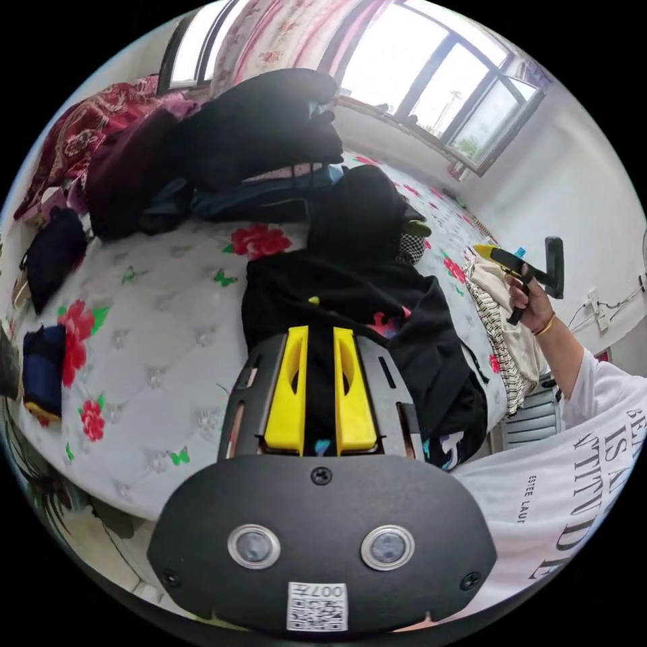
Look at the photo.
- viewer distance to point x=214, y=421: 11.3 inches
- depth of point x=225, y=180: 13.6 inches
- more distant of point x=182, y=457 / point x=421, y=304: Point x=421, y=304
